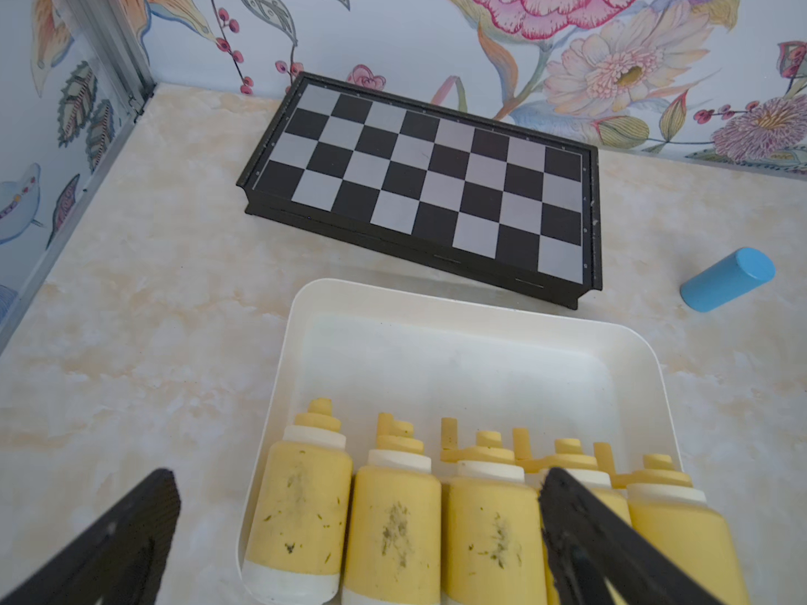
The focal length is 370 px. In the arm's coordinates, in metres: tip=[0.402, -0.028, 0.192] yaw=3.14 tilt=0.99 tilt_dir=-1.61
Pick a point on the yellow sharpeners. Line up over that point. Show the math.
Yellow sharpeners: at (300, 508)
Where the gripper would land: (349, 500)
Gap right in the image ≈ -0.023 m
Gap up in the image ≈ -0.003 m
Image right, in the arm's axes = (cos(yaw), sin(yaw)) = (cos(3.14), sin(3.14)) = (-1.000, 0.002)
Image up, in the arm's axes = (-sin(yaw), cos(yaw)) = (-0.002, -1.000)
Move = gap right × image right + gap up × image up = -0.023 × (-1.000, 0.002) + (-0.003) × (-0.002, -1.000) = (0.023, 0.003) m
New position = tip + move = (0.402, -0.028) + (0.023, 0.003) = (0.425, -0.025) m
Length of the move = √(0.023² + 0.003²) = 0.023 m
Lined up before the move (within 0.02 m)? 0.023 ≥ 0.02, so no
